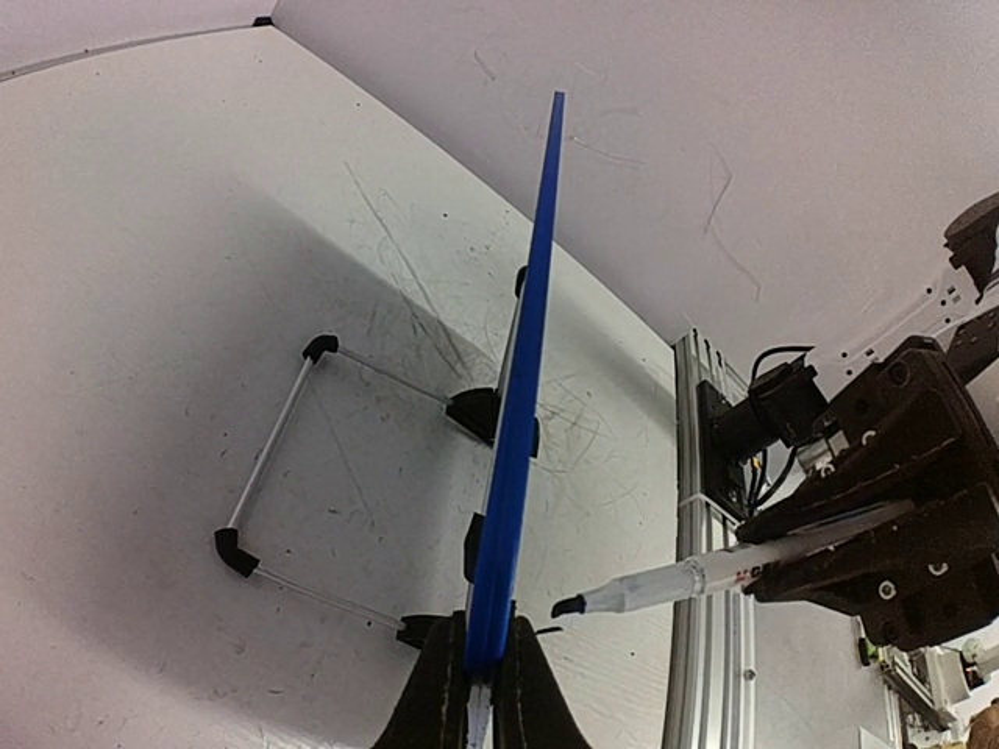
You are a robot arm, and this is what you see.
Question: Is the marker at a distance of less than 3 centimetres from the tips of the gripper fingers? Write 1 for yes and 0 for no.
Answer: 0

